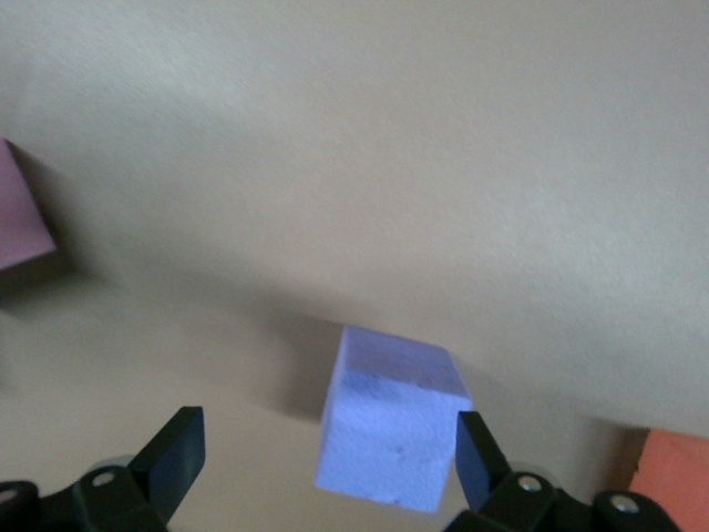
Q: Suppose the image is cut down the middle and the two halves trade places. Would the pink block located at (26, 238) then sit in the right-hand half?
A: yes
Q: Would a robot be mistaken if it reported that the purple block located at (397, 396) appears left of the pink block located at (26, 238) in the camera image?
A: yes
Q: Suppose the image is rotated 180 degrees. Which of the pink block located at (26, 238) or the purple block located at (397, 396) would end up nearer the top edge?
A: the purple block
